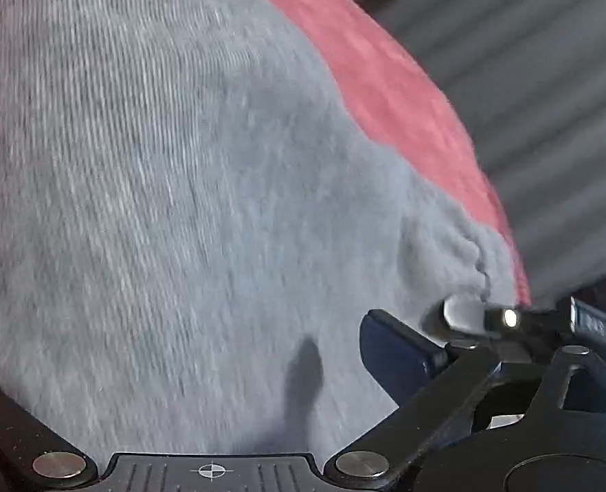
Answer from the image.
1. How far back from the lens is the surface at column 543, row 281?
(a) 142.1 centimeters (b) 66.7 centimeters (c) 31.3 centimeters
(a) 142.1 centimeters
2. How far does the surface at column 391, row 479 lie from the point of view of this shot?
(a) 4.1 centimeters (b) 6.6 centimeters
(b) 6.6 centimeters
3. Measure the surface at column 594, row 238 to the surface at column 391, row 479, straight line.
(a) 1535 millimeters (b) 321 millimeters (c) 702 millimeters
(a) 1535 millimeters
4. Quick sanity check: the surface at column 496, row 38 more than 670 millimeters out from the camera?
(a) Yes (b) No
(a) Yes
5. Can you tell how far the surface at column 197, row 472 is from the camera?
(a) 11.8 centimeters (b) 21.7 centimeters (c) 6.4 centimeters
(c) 6.4 centimeters
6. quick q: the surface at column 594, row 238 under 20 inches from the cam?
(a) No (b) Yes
(a) No
